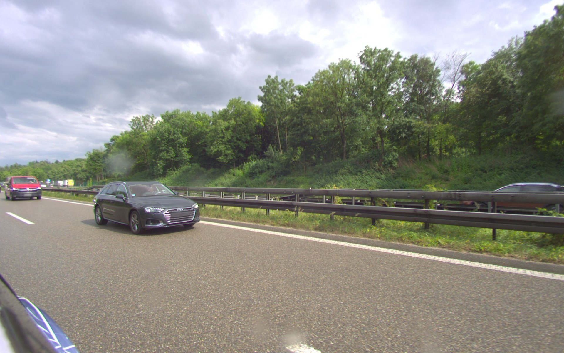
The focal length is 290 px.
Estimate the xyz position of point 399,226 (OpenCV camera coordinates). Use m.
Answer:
(3.14, 1.28, 7.59)

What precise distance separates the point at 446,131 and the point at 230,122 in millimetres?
36576

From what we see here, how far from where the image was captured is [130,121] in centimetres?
7886

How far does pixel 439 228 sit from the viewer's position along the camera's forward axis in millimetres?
7080

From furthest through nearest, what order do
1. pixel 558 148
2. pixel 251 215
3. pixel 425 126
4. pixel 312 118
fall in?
pixel 312 118
pixel 425 126
pixel 558 148
pixel 251 215

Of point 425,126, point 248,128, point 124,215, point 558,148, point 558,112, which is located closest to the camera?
point 124,215

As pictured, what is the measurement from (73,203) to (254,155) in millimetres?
46318

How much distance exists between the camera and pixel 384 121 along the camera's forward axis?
33374 mm

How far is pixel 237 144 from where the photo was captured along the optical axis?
176ft

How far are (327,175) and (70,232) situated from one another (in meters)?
33.7

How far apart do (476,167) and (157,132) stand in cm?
6074

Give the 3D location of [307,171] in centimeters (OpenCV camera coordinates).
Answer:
(448, -57, 4318)

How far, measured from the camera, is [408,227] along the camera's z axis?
734 centimetres

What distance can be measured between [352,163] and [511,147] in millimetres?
16401

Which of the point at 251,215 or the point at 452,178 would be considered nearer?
the point at 251,215

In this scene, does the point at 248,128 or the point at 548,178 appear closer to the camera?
the point at 548,178

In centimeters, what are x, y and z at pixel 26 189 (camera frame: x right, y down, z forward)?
(-2077, 112, 2427)

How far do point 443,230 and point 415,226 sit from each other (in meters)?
0.62

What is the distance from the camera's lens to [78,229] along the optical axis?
8991mm

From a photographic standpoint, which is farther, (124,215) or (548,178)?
(548,178)

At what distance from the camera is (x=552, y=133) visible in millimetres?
27266

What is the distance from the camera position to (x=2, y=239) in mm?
7457

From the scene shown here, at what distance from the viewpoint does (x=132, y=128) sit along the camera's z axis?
77.3m
